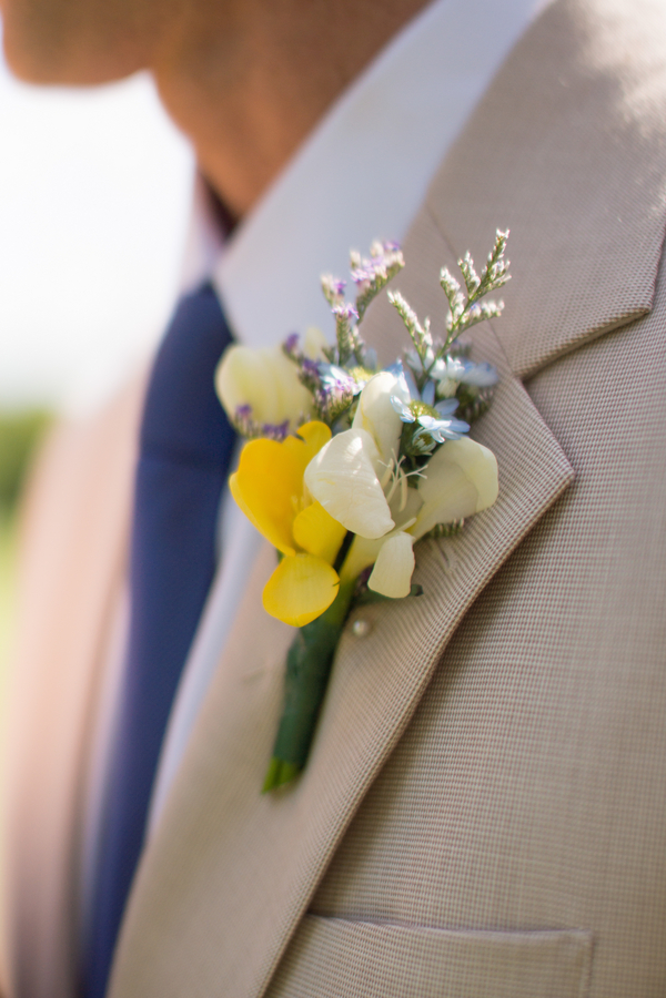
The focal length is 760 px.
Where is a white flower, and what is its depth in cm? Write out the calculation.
Position in the image: (386, 491)
Edge pixels: (389, 372), (395, 598)
Size in pixels = sqrt((395 - 389)^2 + (598 - 372)^2) = 226 px
Real size ≈ 4.6 cm
Distance from the camera = focal length * real size / size in pixels = 760 * 4.6 / 226 = 15.5 cm
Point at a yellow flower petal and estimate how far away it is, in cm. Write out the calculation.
Position in the image: (276, 481)
Edge pixels: (259, 531), (306, 423)
Size in pixels = sqrt((306 - 259)^2 + (531 - 423)^2) = 118 px
Real size ≈ 2.5 cm
Distance from the camera = focal length * real size / size in pixels = 760 * 2.5 / 118 = 16.1 cm
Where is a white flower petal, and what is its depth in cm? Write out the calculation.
Position in the image: (350, 484)
Edge pixels: (333, 437), (371, 537)
Size in pixels = sqrt((371 - 333)^2 + (537 - 437)^2) = 107 px
Real size ≈ 2.0 cm
Distance from the camera = focal length * real size / size in pixels = 760 * 2.0 / 107 = 14.2 cm
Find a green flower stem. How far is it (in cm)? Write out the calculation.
Position in the image: (308, 686)
Edge pixels: (274, 788), (343, 573)
Size in pixels = sqrt((343 - 274)^2 + (788 - 573)^2) = 226 px
Real size ≈ 5.4 cm
Distance from the camera = focal length * real size / size in pixels = 760 * 5.4 / 226 = 18.2 cm
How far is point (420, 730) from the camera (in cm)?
16.4
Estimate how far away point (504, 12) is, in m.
0.223
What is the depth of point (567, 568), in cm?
15.4
